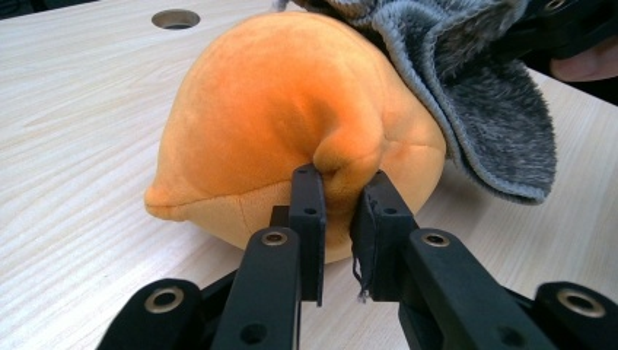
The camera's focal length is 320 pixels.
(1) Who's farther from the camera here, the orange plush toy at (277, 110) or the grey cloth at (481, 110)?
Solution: The grey cloth.
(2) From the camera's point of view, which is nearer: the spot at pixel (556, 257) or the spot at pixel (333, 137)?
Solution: The spot at pixel (333, 137).
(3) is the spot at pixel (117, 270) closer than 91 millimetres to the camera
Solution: No.
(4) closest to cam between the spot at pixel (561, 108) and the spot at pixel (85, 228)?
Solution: The spot at pixel (85, 228).
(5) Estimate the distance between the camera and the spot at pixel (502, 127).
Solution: Around 162 millimetres.
